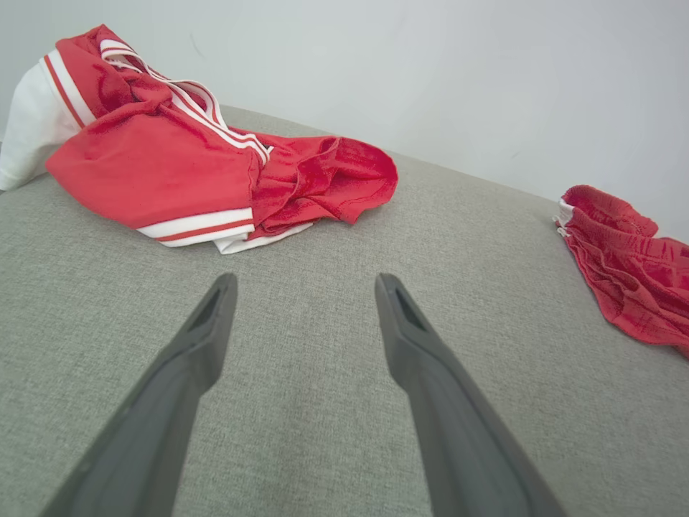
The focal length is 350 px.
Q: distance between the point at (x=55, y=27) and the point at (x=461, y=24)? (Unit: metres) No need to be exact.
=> 0.66
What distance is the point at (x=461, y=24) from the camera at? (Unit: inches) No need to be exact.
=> 20
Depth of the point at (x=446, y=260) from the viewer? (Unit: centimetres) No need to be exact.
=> 27
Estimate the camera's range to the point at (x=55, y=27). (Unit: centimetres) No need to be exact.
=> 51
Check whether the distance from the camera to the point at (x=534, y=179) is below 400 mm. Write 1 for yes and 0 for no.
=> 0
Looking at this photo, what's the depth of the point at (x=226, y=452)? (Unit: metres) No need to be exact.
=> 0.15
